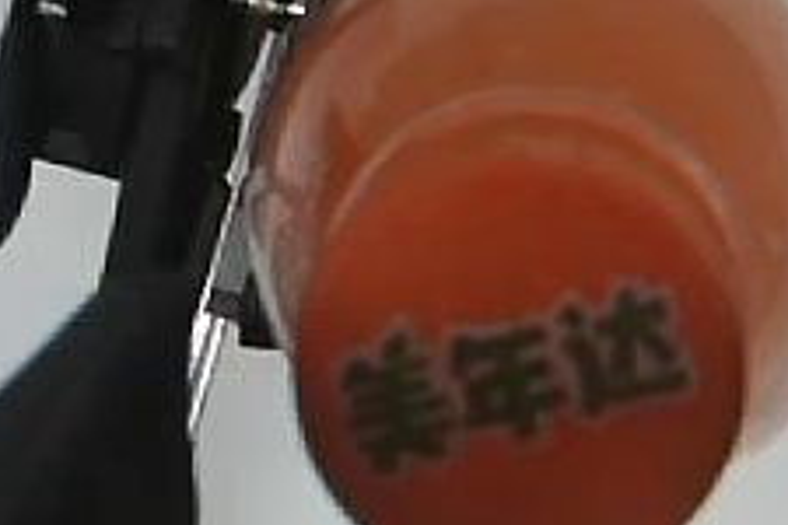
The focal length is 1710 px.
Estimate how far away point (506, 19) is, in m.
0.14
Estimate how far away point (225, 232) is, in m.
0.27
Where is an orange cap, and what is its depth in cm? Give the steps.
Pixel: (520, 330)
Opposite edges: (302, 405), (732, 306)
Span in pixels = √((732 − 302)² + (405 − 306)²) = 441 px
Real span ≈ 2.7 cm
Distance from the camera = focal length × real span / span in pixels = 1710 × 2.7 / 441 = 10.5 cm
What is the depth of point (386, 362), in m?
0.10
